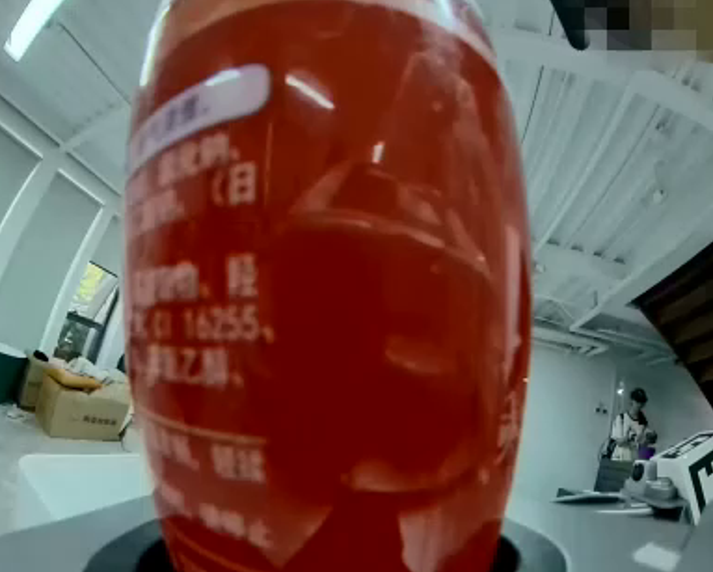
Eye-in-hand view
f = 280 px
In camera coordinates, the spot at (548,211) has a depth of 211.9 cm.
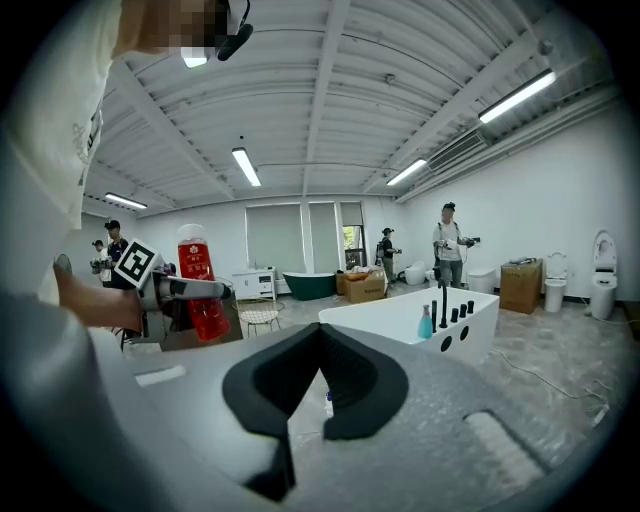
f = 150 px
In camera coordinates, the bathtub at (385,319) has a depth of 98.2 cm.
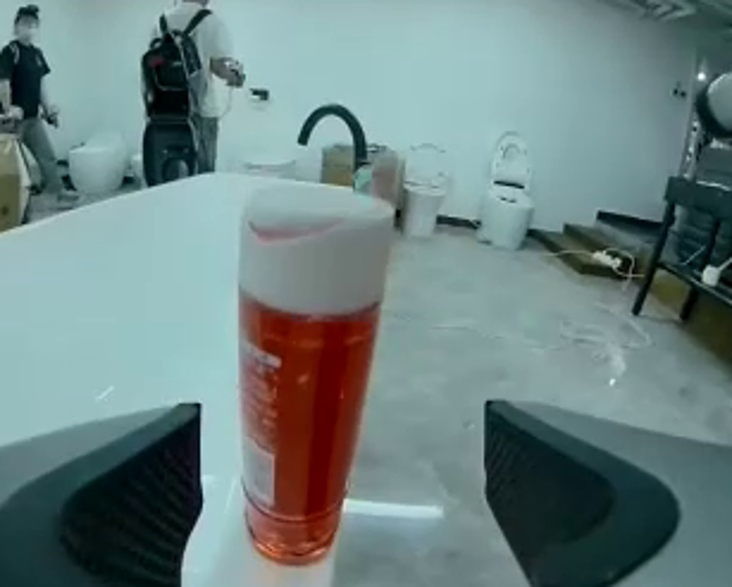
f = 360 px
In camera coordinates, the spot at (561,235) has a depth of 327.7 cm.
